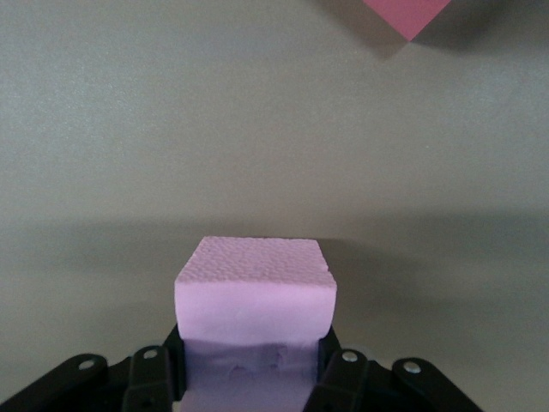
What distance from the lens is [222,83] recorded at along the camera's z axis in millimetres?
189

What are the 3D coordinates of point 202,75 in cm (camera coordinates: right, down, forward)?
(-4.3, -7.7, 18.9)

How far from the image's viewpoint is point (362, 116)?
19.0 centimetres

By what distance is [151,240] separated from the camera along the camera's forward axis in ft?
0.667

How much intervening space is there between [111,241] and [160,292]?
43 mm

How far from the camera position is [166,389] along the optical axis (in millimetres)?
91

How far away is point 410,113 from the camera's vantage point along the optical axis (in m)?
0.189

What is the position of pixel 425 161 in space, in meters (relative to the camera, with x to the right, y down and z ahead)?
(0.086, -0.028, 0.192)

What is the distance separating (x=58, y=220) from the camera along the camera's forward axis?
0.203 metres

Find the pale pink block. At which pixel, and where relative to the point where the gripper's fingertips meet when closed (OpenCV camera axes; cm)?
(254, 290), offset (0.2, -3.2, -4.2)

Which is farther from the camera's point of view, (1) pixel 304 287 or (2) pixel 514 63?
(2) pixel 514 63

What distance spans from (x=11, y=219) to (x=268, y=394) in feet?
0.620

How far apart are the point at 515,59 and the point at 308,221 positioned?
5.75 inches

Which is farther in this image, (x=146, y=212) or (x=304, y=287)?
(x=146, y=212)

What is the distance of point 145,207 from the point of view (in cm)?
20.0

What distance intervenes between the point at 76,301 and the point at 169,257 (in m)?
0.068

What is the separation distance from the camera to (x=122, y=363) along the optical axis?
0.118 meters

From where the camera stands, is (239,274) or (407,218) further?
(407,218)
